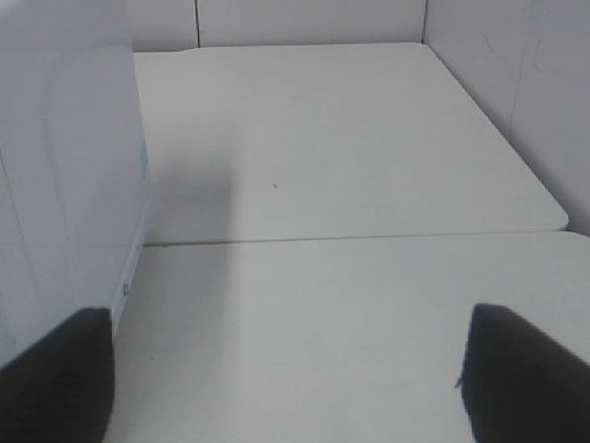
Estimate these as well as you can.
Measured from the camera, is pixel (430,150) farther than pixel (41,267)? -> Yes
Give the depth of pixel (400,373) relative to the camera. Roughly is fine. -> Roughly 42 cm
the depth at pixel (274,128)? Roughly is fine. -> Roughly 76 cm
